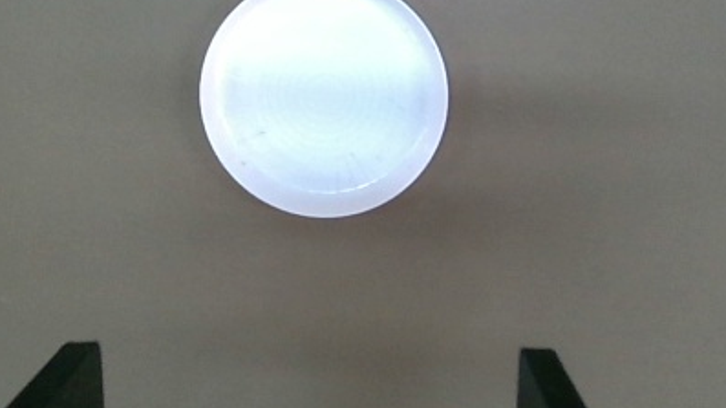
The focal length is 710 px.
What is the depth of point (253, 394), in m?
0.594
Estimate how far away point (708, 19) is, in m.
0.531
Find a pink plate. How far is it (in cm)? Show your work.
Pixel: (324, 96)
Edges: (200, 96), (448, 96)
Apparent size = 448 − 200 = 248 px
Physical size ≈ 18.7 cm
Depth = focal length × physical size / apparent size = 710 × 18.7 / 248 = 53.5 cm
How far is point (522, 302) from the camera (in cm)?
57.4
